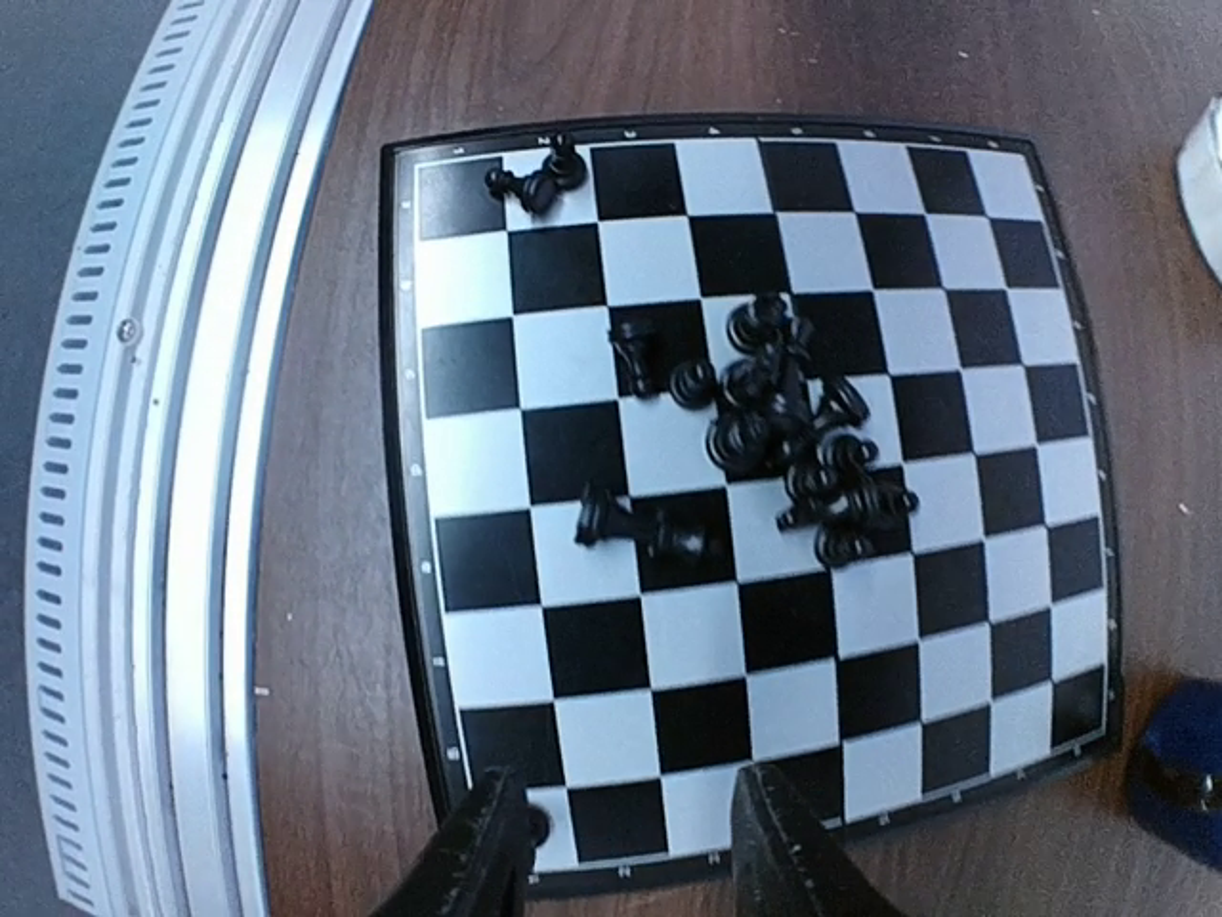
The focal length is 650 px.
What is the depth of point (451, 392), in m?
0.205
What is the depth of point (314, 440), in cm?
21.8
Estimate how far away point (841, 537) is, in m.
0.202
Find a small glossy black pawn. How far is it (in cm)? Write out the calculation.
Position in the image: (694, 381)
Endpoints: (669, 384), (716, 384)
Apparent size = 716 - 669 = 47 px
True size ~ 1.5 cm
Distance from the camera = focal length * true size / apparent size = 650 * 1.5 / 47 = 20.7 cm
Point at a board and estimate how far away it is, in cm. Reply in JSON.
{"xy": [940, 673], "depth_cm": 20.5}
